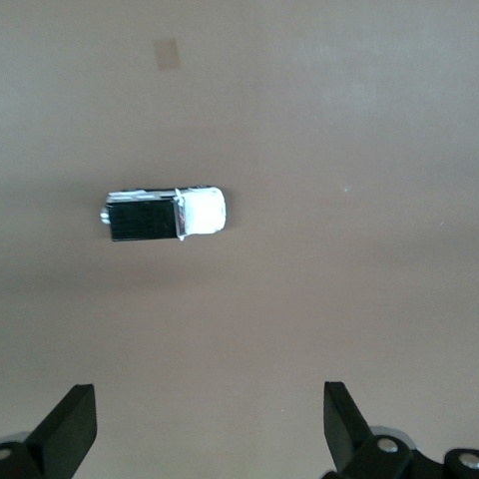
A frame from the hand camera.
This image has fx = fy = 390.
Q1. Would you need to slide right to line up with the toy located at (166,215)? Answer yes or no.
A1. No

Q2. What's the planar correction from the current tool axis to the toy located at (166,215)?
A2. Left by 0.064 m, up by 0.071 m

